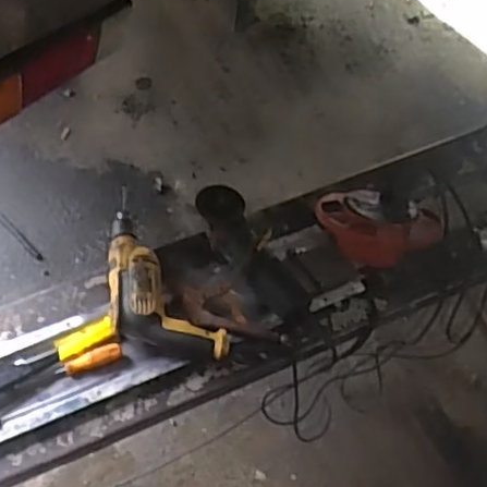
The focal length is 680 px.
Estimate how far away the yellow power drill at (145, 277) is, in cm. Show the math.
Edges: (114, 218), (227, 357)
True span ≈ 28.9 cm
Apparent span = sqrt((227 - 114)^2 + (357 - 218)^2) = 179 px
Depth = focal length * true span / apparent span = 680 * 28.9 / 179 = 109.8 cm
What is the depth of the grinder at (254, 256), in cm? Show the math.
Edges: (205, 186), (296, 322)
True span ≈ 26.7 cm
Apparent span = sqrt((296 - 205)^2 + (322 - 186)^2) = 164 px
Depth = focal length * true span / apparent span = 680 * 26.7 / 164 = 110.7 cm
